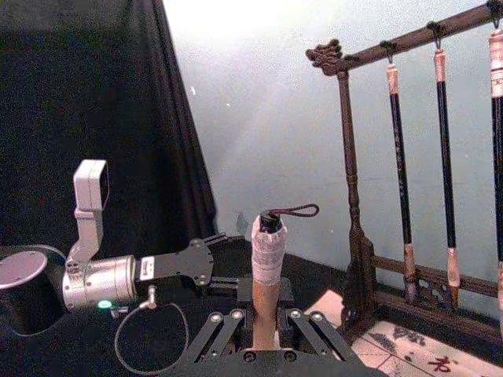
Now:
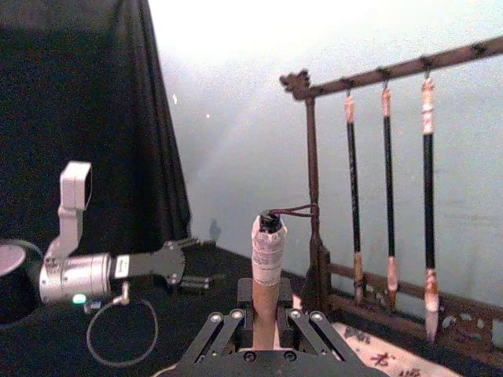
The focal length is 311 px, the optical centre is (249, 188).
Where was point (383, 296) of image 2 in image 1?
[440, 293]
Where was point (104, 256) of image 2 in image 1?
[128, 258]
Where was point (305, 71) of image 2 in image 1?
[335, 41]
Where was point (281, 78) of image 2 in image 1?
[308, 53]
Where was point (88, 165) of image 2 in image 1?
[103, 163]
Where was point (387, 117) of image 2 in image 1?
[442, 82]
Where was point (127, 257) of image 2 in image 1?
[152, 258]
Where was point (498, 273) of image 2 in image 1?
out of view
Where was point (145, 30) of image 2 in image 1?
[159, 21]
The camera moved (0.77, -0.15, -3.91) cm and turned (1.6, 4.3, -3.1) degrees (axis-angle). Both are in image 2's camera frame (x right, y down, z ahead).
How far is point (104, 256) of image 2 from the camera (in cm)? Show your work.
Match in image 1: (128, 258)
Lens distortion: small
Without the rotation = (128, 258) rotated by (-1.6, -4.3, 3.1) degrees = (95, 262)
Parallax in x = 95 - 104 = -9 px, too small to triangulate
Estimated depth ≈ 40.3 cm
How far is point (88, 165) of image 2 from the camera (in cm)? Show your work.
Match in image 1: (103, 163)
Lens distortion: small
Without the rotation = (103, 163) rotated by (-1.6, -4.3, 3.1) degrees = (75, 162)
Parallax in x = 75 - 88 = -13 px
Pixels from centre = 75 - 249 = -174 px
Depth = (focal length * move right - pixels from centre * move ahead) / parallax = (311 * 0.77 - (-174) * (-3.91)) / (-13) = (239.47 - 680.34) / (-13) = -440.87 / (-13) = 33.9 cm
